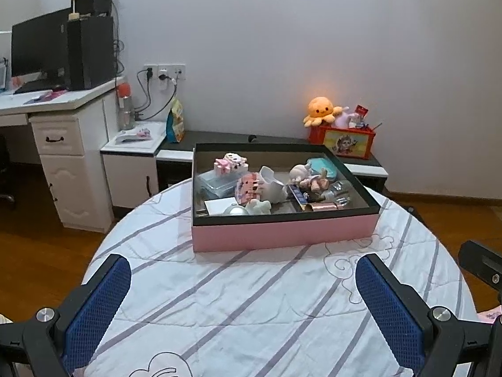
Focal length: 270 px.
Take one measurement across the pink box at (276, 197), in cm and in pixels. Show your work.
Physical size ≈ 29.1 cm
Edges: (193, 197), (373, 197)
Size in pixels = 373 - 193 = 180 px
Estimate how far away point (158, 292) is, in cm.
29.0
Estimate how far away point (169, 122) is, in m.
1.35
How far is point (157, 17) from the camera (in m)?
1.25
